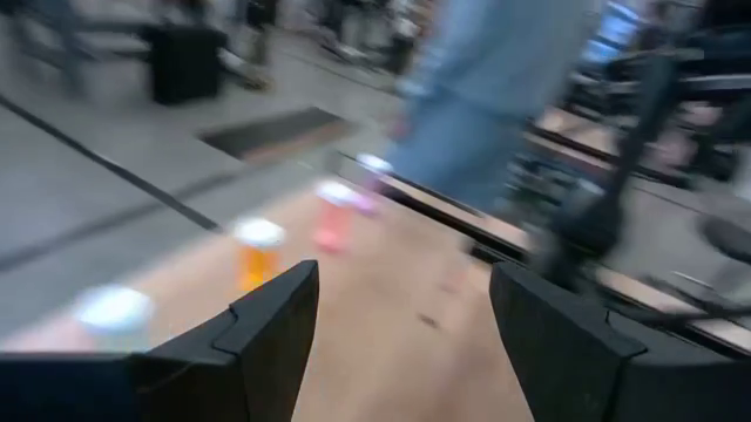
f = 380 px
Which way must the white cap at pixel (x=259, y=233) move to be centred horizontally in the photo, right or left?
right
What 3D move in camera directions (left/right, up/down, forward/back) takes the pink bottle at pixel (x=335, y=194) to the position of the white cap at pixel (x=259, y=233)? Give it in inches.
left 1.8 / down 1.3 / back 3.0
